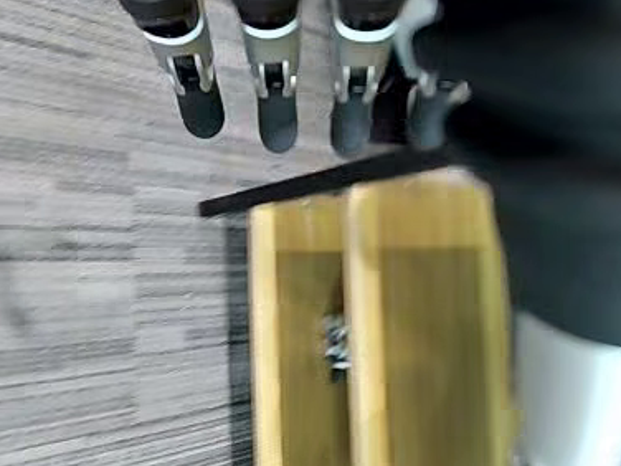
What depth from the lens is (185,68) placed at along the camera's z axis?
0.522ft

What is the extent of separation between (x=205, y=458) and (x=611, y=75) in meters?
0.80

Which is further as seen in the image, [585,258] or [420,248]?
[420,248]

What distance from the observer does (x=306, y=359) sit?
0.72 meters

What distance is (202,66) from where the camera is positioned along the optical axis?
161 millimetres

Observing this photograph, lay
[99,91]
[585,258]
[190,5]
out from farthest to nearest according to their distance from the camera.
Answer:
[99,91], [190,5], [585,258]

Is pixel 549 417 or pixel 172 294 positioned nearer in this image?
pixel 549 417

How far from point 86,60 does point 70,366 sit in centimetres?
37.8

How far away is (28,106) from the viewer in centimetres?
64.4

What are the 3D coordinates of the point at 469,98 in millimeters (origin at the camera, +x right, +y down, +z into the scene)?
(20, -16, 62)

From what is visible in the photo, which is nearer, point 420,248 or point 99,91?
point 420,248

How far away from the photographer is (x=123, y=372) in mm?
690

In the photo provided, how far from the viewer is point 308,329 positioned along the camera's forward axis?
28.67 inches

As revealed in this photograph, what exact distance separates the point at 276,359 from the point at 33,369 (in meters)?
0.28

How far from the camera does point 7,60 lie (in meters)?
0.63

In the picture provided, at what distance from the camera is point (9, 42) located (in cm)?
63.5

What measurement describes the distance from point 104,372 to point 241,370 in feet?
0.64

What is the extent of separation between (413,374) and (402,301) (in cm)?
8.1

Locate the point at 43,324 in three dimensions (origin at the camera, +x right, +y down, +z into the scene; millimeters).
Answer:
(-307, 107, 639)

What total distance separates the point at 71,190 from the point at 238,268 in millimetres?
249

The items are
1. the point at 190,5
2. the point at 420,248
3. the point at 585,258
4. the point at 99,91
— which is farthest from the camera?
the point at 99,91

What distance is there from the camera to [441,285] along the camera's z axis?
0.61 meters

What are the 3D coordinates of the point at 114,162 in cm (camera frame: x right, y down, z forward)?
(-24.8, -9.0, 69.8)
